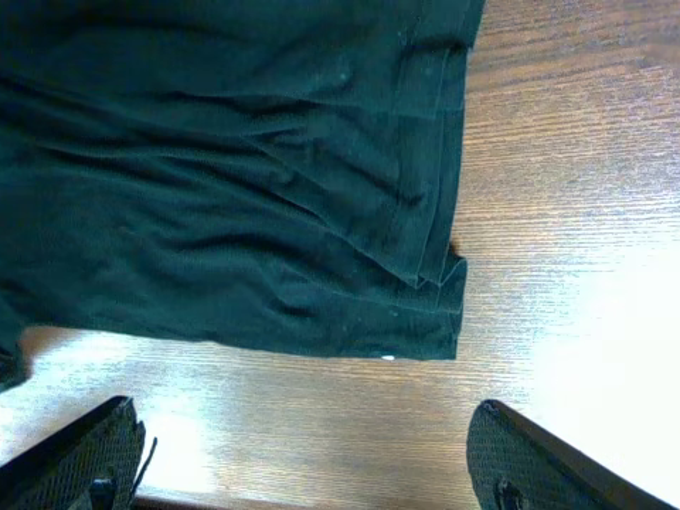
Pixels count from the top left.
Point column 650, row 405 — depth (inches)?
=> 11.1 inches
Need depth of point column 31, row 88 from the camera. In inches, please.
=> 12.5 inches
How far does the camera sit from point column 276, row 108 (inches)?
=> 11.1 inches
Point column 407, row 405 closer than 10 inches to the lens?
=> no
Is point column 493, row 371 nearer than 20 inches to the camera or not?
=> yes
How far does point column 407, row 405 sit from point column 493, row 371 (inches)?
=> 2.5 inches
